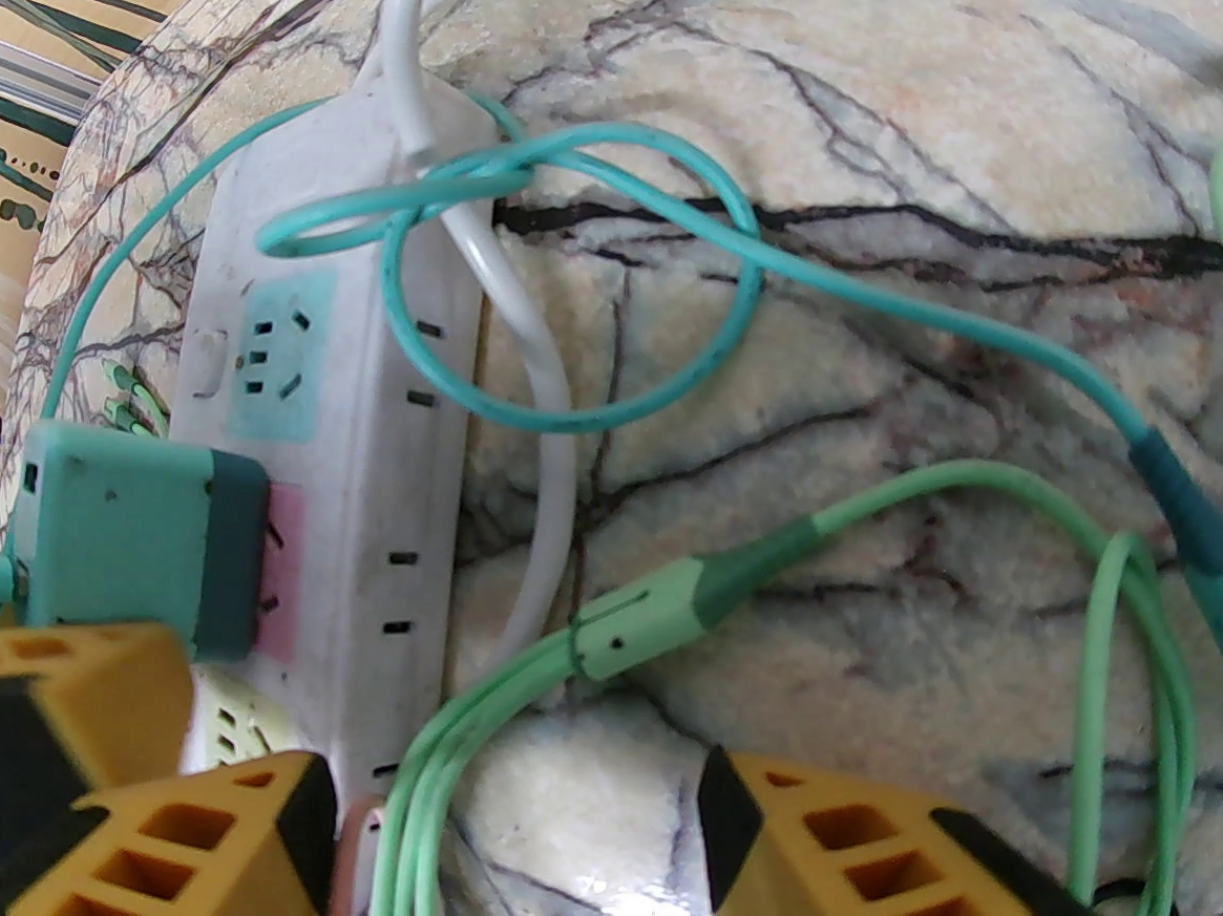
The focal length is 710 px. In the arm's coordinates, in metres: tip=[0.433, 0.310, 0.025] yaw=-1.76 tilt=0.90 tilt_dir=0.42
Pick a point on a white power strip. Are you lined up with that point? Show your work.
White power strip: at (299, 380)
Spot straight below the gripper: (624, 702)
Offset right in the picture: about -0.054 m
Offset up in the picture: about 0.057 m
Picture right, in the arm's axes = (cos(yaw), sin(yaw)) = (cos(-1.76), sin(-1.76)) = (-0.188, -0.982)
Picture up, in the arm's axes = (-sin(yaw), cos(yaw)) = (0.982, -0.188)
Move = offset right * picture right + offset up * picture up = -0.054 * (-0.188, -0.982) + 0.057 * (0.982, -0.188) = (0.066, 0.042) m
Goal = tip + move = (0.433, 0.310) + (0.066, 0.042) = (0.499, 0.352) m
Length of the move = sqrt(0.066^2 + 0.042^2) = 0.078 m
Lined up (within 0.02 m)? 0.078 >= 0.02, so no
